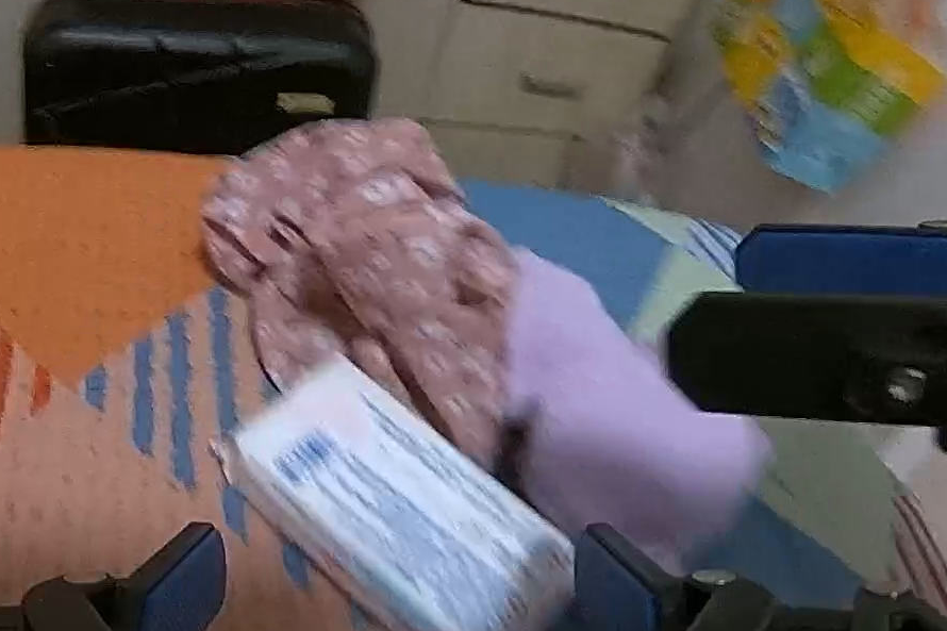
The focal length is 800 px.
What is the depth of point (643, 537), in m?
0.18
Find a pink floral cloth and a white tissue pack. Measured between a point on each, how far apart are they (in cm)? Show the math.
Pink floral cloth: pixel (352, 245), depth ≈ 18.3 cm
White tissue pack: pixel (412, 529), depth ≈ 17.6 cm
Difference in the image plane ≈ 6.6 cm
Depth difference = 18.3 − 17.6 = 0.7 cm
Straight-line distance = √(difference in the image plane² + depth difference²) = √(6.6² + 0.7²) = 6.6 cm
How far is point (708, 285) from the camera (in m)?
0.32
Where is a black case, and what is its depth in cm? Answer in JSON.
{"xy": [133, 57], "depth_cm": 66.3}
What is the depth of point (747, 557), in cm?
21.8
